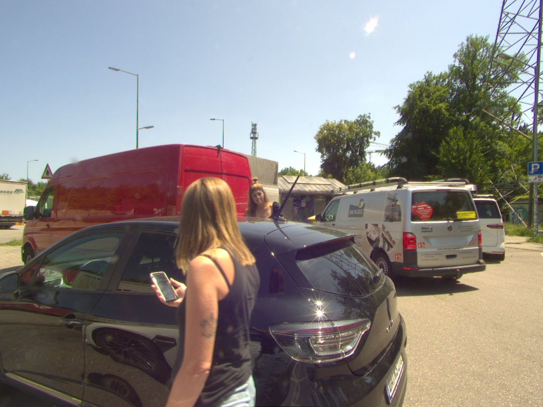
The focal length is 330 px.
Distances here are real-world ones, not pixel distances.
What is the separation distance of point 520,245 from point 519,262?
582 centimetres

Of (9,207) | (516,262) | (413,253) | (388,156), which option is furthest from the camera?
(388,156)

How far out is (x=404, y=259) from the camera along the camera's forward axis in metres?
6.09

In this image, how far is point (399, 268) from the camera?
6.19m

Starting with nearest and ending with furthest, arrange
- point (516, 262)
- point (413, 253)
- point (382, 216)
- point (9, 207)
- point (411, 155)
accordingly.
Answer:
point (413, 253) → point (382, 216) → point (516, 262) → point (9, 207) → point (411, 155)

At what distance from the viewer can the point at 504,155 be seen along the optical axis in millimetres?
47246

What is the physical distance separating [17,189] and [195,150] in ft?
104

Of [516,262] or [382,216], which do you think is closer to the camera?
[382,216]

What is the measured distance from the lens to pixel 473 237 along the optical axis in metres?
6.19

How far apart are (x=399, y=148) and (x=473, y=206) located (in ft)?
149

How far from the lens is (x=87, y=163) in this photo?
6.73 metres

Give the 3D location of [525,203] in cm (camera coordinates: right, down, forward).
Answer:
(2775, 2, 3576)

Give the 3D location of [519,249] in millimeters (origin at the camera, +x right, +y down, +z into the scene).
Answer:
(9842, 1761, 12948)

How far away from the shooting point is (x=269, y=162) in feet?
30.5

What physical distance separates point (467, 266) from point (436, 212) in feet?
3.75

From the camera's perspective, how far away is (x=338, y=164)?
63.9m

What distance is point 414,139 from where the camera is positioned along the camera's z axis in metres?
49.8

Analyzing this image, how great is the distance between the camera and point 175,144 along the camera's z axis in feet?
16.8

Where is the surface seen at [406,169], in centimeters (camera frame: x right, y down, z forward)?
(2042, -492, 4985)

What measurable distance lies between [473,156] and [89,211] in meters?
32.5

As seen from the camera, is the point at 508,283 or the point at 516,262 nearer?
the point at 508,283

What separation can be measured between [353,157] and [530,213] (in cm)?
3348

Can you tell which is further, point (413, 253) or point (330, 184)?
point (330, 184)
